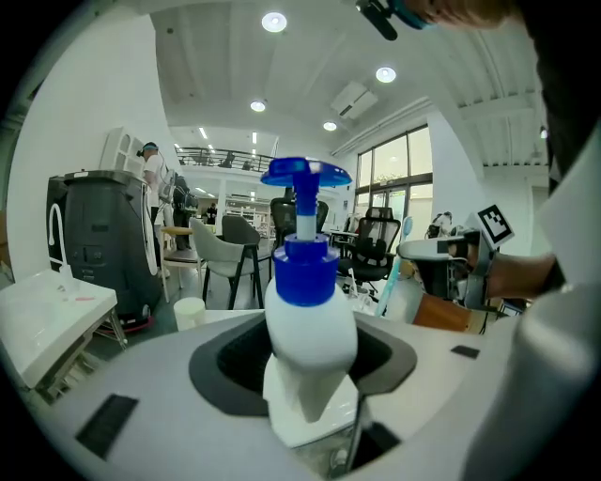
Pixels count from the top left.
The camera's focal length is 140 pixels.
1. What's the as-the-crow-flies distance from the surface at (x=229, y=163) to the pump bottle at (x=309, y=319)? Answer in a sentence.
In the real scene, the surface at (x=229, y=163) and the pump bottle at (x=309, y=319) are separated by 696 cm, point to point.
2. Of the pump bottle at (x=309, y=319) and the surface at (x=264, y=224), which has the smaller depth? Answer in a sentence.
Between the pump bottle at (x=309, y=319) and the surface at (x=264, y=224), the one closer to the camera is the pump bottle at (x=309, y=319).
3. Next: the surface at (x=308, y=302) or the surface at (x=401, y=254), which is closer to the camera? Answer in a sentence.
Of the surface at (x=308, y=302) and the surface at (x=401, y=254), the lower depth value goes to the surface at (x=308, y=302).
